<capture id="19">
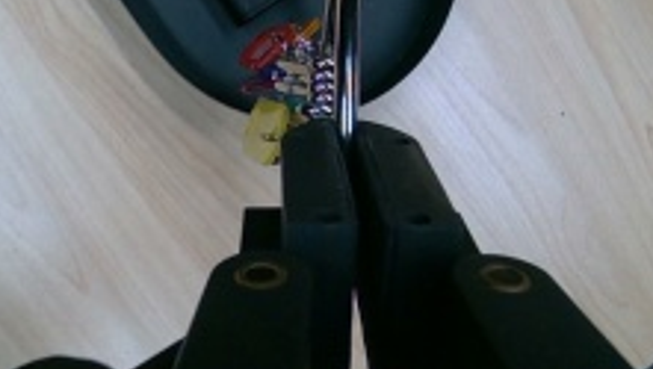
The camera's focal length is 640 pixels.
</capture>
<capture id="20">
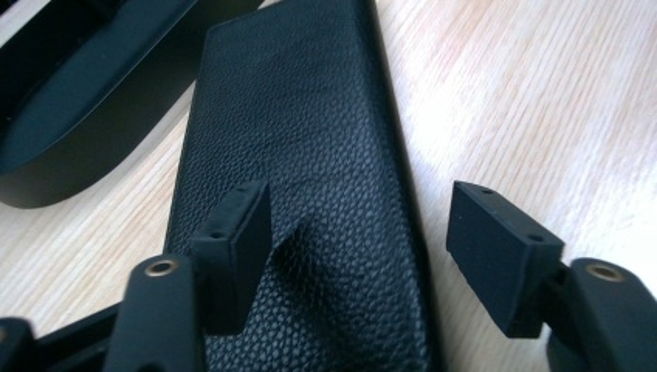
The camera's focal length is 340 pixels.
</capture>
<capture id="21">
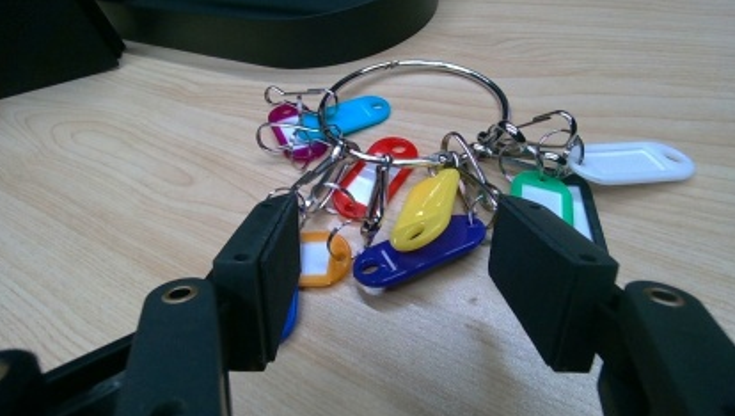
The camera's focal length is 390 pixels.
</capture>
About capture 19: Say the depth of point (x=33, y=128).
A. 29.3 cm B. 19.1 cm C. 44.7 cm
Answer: A. 29.3 cm
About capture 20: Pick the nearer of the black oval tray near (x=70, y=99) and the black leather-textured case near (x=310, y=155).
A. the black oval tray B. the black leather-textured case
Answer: B. the black leather-textured case
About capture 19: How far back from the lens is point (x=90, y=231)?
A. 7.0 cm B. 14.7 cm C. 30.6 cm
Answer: C. 30.6 cm
